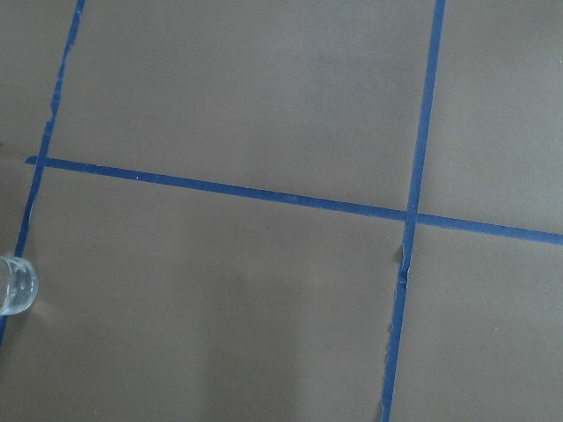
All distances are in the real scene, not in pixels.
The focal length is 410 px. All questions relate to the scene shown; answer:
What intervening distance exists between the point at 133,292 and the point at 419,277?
290 millimetres

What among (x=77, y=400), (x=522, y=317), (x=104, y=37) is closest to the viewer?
(x=522, y=317)

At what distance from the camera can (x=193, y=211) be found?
1.400ft

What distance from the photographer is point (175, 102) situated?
1.455ft

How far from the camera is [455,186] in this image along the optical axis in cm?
40.7

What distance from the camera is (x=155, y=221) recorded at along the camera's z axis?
0.429 meters

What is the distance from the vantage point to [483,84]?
0.418 metres

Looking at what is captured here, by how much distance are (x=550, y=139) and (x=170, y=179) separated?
0.390 meters

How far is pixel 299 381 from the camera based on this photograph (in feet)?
1.303

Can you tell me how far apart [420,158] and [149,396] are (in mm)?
363

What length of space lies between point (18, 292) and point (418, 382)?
0.402 metres

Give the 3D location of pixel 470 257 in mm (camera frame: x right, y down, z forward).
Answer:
(184, 47, 398)

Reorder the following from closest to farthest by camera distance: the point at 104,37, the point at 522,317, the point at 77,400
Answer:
the point at 522,317 < the point at 77,400 < the point at 104,37

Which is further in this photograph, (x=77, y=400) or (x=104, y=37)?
(x=104, y=37)

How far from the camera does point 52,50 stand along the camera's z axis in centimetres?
46.4

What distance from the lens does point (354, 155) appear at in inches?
16.53

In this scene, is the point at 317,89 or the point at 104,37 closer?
the point at 317,89

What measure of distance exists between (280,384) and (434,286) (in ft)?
0.586

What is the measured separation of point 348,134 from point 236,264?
0.584 ft

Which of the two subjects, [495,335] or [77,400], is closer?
[495,335]

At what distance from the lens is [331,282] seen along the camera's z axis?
406 mm

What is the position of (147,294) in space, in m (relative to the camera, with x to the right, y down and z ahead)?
(-0.139, 0.088, 0.420)

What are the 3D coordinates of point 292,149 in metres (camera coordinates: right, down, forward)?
(0.010, -0.063, 0.426)
